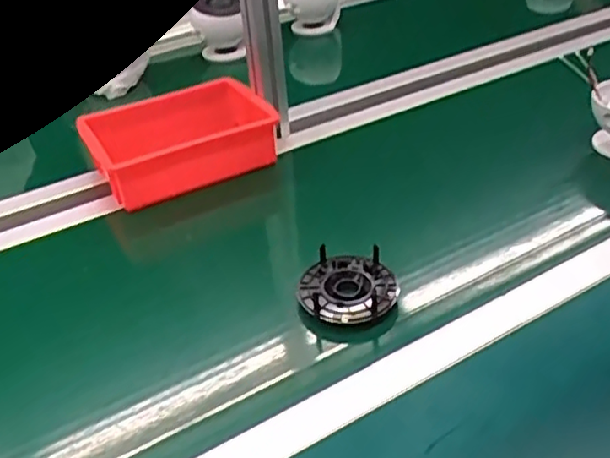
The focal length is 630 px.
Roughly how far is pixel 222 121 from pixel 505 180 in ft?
1.470

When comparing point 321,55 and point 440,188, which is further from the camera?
point 321,55

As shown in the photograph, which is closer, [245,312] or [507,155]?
[507,155]

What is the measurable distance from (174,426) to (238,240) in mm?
476

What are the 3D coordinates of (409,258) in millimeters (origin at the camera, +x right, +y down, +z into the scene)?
(213, 61, 1284)

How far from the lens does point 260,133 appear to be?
82.1 centimetres

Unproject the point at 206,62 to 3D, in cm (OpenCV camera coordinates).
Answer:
(-18.4, -30.9, 117.9)

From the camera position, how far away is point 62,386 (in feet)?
3.452

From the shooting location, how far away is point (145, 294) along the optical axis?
1005mm

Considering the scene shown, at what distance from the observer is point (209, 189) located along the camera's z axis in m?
0.901

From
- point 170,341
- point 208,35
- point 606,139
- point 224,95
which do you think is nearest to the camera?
point 606,139

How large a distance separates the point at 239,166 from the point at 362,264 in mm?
268

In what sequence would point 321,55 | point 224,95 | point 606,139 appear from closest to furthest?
point 606,139 → point 224,95 → point 321,55

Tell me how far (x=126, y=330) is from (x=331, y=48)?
67.0 cm

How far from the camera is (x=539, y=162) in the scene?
0.904 m

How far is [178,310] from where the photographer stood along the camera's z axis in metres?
1.034

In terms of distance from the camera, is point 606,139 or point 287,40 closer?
point 606,139

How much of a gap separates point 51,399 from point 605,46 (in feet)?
3.184

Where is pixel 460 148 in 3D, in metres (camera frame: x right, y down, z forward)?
(0.259, -0.135, 1.054)

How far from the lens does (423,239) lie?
122.8cm

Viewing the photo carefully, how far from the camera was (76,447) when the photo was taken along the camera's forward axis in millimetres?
526

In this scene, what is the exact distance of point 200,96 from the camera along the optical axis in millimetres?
906

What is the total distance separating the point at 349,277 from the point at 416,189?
560mm
